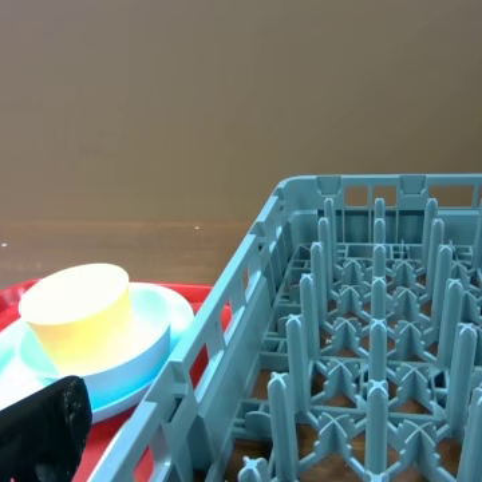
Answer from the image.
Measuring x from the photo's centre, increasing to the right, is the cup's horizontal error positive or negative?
negative
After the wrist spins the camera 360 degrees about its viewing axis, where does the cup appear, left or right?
left
